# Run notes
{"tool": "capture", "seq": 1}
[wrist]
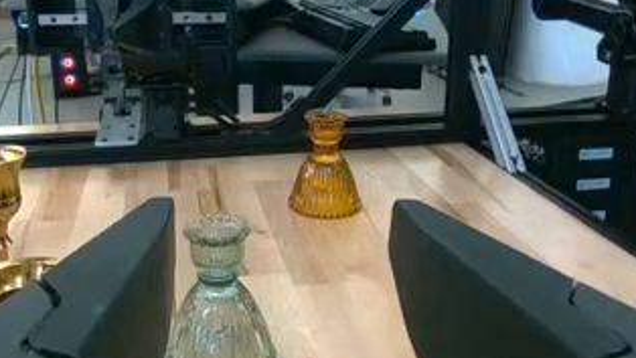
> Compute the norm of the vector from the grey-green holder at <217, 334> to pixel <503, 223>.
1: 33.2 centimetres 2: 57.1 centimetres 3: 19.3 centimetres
1
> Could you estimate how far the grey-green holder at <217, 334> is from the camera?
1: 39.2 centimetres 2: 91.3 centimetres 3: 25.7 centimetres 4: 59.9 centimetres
1
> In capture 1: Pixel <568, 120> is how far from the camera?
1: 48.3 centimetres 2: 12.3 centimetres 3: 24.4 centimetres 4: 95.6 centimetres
4
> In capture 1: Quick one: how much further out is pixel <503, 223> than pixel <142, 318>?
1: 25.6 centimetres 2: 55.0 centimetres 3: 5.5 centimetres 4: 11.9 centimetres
2
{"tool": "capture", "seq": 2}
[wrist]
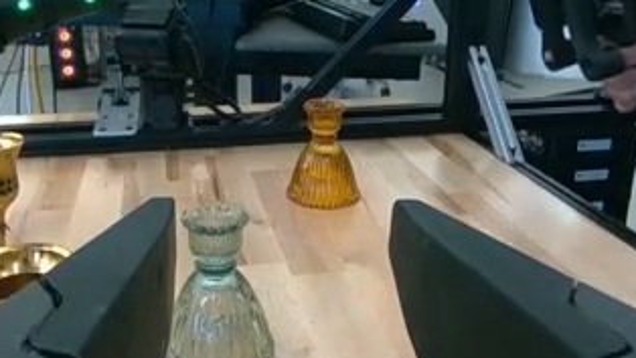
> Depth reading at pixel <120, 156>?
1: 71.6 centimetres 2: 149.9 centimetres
1
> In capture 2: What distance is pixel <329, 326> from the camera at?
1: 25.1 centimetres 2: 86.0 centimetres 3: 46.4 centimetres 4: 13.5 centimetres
3
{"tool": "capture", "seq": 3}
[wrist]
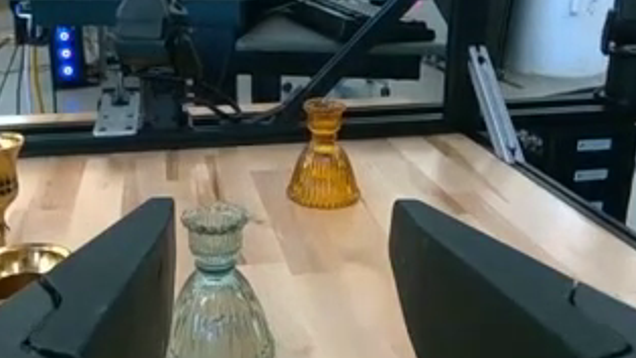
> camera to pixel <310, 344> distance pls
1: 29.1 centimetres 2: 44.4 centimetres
2
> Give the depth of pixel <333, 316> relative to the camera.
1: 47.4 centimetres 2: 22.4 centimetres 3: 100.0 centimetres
1
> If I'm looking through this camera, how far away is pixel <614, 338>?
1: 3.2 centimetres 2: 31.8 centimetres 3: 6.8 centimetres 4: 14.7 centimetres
3
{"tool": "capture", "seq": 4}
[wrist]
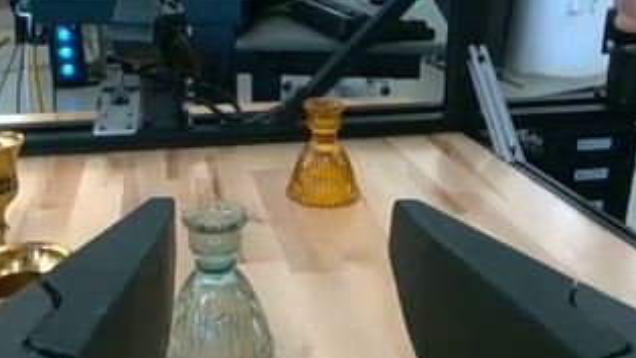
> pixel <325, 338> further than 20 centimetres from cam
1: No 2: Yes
2
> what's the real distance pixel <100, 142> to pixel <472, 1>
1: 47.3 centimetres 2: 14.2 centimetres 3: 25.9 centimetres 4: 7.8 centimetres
1
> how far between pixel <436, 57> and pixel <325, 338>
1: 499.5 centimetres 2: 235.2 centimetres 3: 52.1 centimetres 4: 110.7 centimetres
3
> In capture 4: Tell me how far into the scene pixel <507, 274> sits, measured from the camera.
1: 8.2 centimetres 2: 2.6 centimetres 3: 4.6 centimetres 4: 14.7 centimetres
1
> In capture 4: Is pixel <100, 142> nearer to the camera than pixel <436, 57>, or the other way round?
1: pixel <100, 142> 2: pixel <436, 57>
1
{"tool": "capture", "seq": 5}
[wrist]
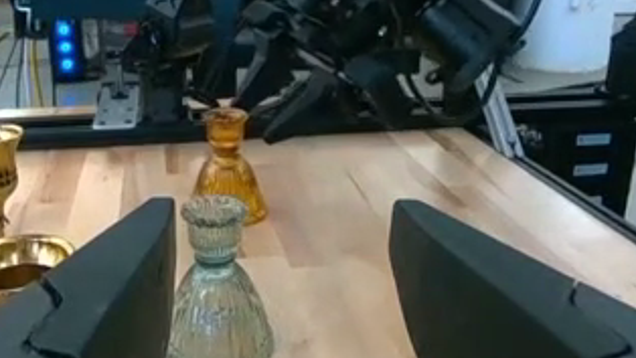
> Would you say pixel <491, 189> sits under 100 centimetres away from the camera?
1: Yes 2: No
1
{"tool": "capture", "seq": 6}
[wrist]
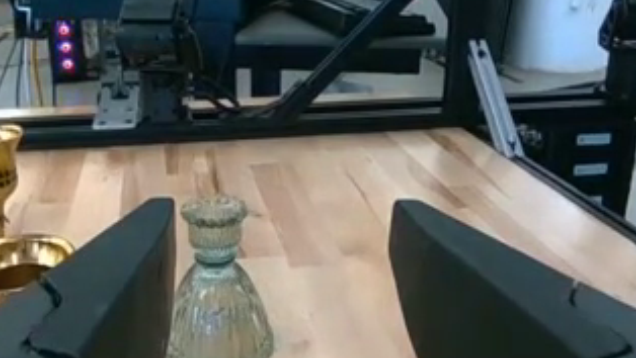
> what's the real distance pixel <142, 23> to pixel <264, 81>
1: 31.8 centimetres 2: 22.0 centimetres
1
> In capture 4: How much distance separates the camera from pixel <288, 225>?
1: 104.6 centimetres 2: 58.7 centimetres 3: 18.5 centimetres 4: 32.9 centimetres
2
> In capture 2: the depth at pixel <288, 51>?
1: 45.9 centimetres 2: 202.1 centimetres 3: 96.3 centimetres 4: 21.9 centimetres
3
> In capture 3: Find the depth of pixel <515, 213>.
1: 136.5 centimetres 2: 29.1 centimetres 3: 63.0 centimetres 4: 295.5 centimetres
3
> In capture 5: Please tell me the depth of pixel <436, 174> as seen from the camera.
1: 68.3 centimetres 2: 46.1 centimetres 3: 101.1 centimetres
1
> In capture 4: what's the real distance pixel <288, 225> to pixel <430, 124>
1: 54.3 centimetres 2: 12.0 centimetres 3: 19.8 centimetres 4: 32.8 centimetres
4
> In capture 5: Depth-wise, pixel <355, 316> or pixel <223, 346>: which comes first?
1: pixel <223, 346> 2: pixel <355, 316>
1
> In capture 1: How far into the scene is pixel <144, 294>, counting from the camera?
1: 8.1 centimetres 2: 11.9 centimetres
1
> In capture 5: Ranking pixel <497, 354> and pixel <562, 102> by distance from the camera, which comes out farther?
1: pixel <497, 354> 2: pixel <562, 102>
2
